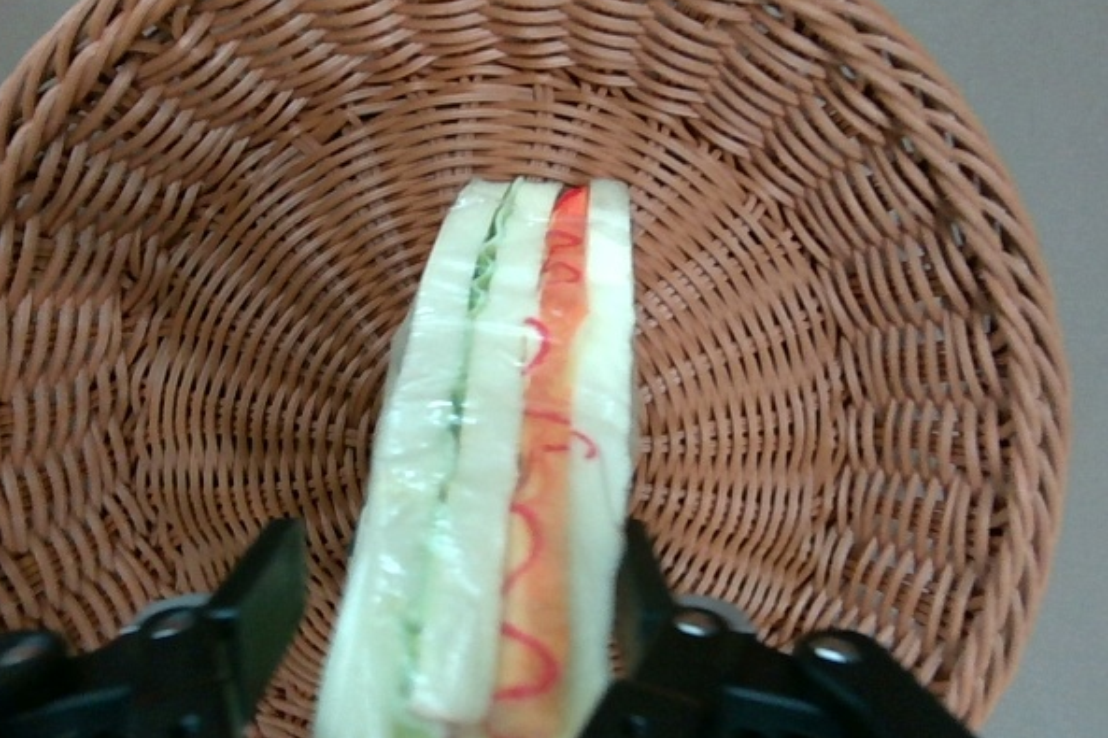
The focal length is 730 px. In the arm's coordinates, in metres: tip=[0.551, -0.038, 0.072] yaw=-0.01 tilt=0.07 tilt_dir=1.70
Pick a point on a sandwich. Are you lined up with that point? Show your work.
Sandwich: at (456, 581)
Going straight down, the gripper lands at: (461, 546)
Gap right in the image ~ 0.002 m
Gap up in the image ~ 0.011 m (as if seen from straight overhead; perspective puts the point's pixel below the landing spot)
Image right, in the arm's axes = (cos(yaw), sin(yaw)) = (cos(-0.01), sin(-0.01)) = (1.000, -0.010)
Image up, in the arm's axes = (-sin(yaw), cos(yaw)) = (0.010, 1.000)
Move = gap right * image right + gap up * image up = 0.002 * (1.000, -0.010) + 0.011 * (0.010, 1.000) = (0.002, 0.011) m
Target = tip + move = (0.551, -0.038) + (0.002, 0.011) = (0.553, -0.027) m
Length of the move = sqrt(0.002**2 + 0.011**2) = 0.011 m
Lined up (within 0.02 m)? 0.011 < 0.02, so yes
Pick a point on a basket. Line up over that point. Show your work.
Basket: at (193, 232)
Going straight down, the gripper lands at: (461, 546)
Gap right in the image ~ -0.085 m
Gap up in the image ~ 0.072 m
Image right, in the arm's axes = (cos(yaw), sin(yaw)) = (cos(-0.01), sin(-0.01)) = (1.000, -0.010)
Image up, in the arm's axes = (-sin(yaw), cos(yaw)) = (0.010, 1.000)
Move = gap right * image right + gap up * image up = -0.085 * (1.000, -0.010) + 0.072 * (0.010, 1.000) = (-0.084, 0.073) m
Target = tip + move = (0.551, -0.038) + (-0.084, 0.073) = (0.467, 0.035) m
Length of the move = sqrt((-0.084)**2 + 0.073**2) = 0.111 m
Lined up before moving (within 0.02 m)? 0.111 >= 0.02, so no
